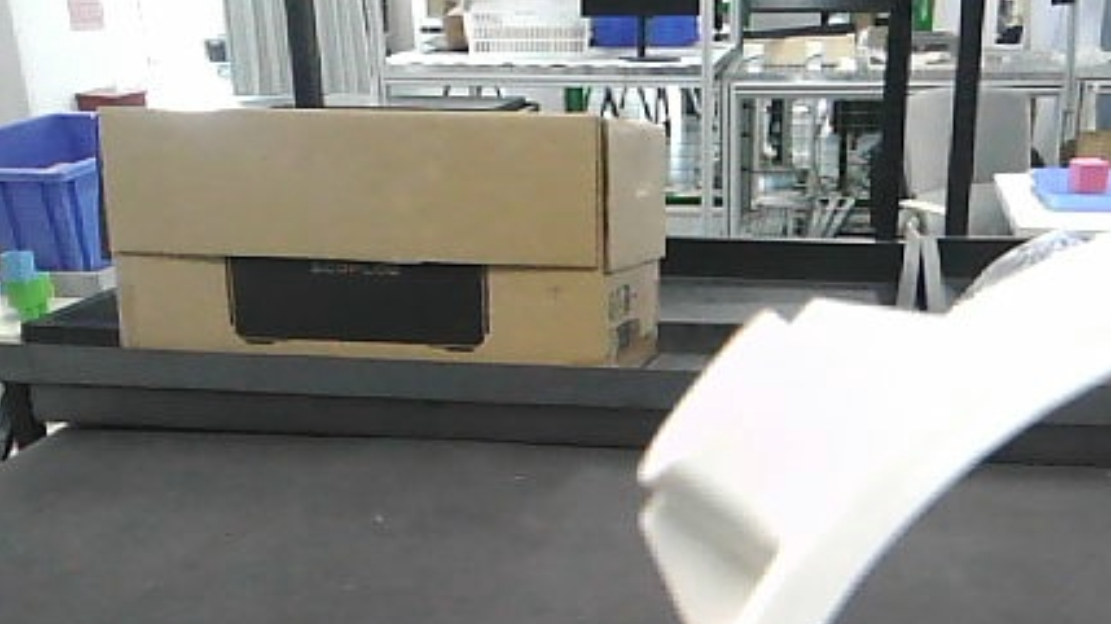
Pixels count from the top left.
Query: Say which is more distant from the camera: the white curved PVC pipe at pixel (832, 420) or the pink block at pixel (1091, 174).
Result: The pink block.
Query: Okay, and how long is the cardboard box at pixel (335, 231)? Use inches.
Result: 20.1 inches.
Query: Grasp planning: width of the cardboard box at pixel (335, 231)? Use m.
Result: 0.225 meters.
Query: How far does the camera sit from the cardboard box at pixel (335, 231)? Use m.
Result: 1.145 meters.
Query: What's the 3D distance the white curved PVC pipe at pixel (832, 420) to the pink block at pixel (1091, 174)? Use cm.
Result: 244.5 centimeters.
